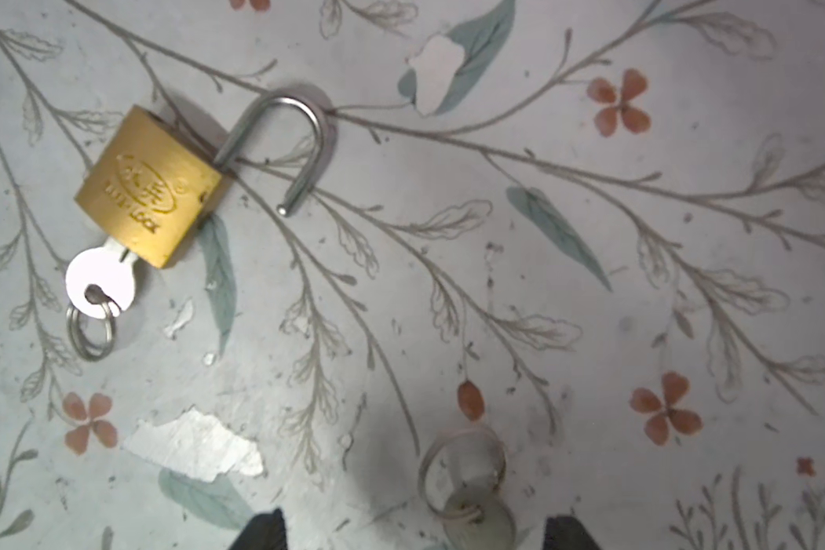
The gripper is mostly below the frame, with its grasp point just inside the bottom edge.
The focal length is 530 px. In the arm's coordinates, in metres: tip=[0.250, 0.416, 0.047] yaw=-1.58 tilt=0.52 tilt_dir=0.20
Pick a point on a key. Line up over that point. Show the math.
Key: at (480, 535)
Going straight down, the gripper lands at: (423, 490)
Gap right in the picture: about 0.012 m
Gap up in the picture: about -0.007 m
Picture right, in the arm's axes = (cos(yaw), sin(yaw)) = (cos(-1.58), sin(-1.58)) = (-0.009, -1.000)
Picture up, in the arm's axes = (-sin(yaw), cos(yaw)) = (1.000, -0.009)
Move = gap right * picture right + gap up * picture up = 0.012 * (-0.009, -1.000) + (-0.007) * (1.000, -0.009) = (-0.007, -0.012) m
Target = tip + move = (0.250, 0.416) + (-0.007, -0.012) = (0.243, 0.404) m
Length of the move = sqrt((-0.007)^2 + (-0.012)^2) = 0.014 m
Lined up to begin with (within 0.02 m)? 0.014 < 0.02, so yes
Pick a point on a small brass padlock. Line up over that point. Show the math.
Small brass padlock: at (151, 185)
Going straight down, the gripper lands at: (423, 490)
Gap right in the picture: about -0.058 m
Gap up in the picture: about 0.063 m
Picture right, in the arm's axes = (cos(yaw), sin(yaw)) = (cos(-1.58), sin(-1.58)) = (-0.009, -1.000)
Picture up, in the arm's axes = (-sin(yaw), cos(yaw)) = (1.000, -0.009)
Move = gap right * picture right + gap up * picture up = -0.058 * (-0.009, -1.000) + 0.063 * (1.000, -0.009) = (0.064, 0.057) m
Target = tip + move = (0.250, 0.416) + (0.064, 0.057) = (0.314, 0.473) m
Length of the move = sqrt(0.064^2 + 0.057^2) = 0.086 m
Lined up to begin with (within 0.02 m)? 0.086 >= 0.02, so no
